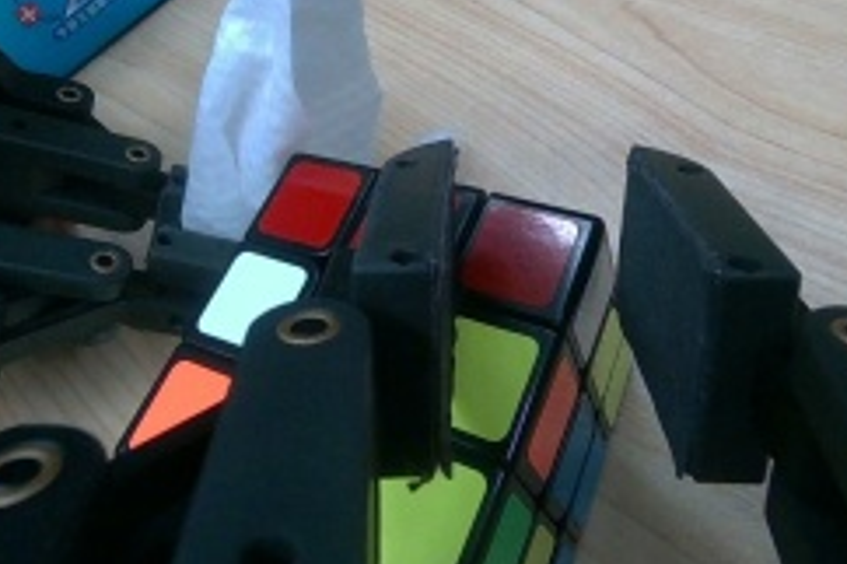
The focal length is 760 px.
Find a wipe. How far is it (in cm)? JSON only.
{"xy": [292, 96], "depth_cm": 12.4}
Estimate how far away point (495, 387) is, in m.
0.09
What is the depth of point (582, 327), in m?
0.10
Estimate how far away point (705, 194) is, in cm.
8.8
